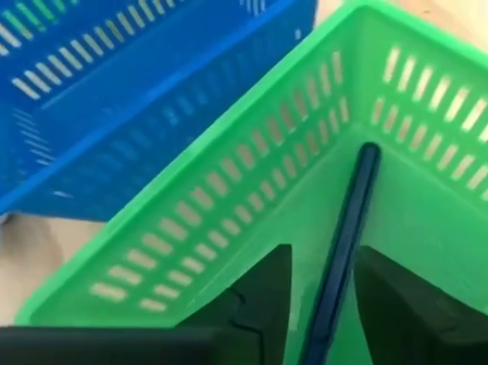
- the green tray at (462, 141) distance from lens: 5 inches.
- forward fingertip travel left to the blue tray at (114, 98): 4 inches.
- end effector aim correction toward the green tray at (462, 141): 2 inches right, then 1 inch up.
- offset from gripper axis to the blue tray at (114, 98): 4 inches left, then 2 inches up.
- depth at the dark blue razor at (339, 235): 6 inches.
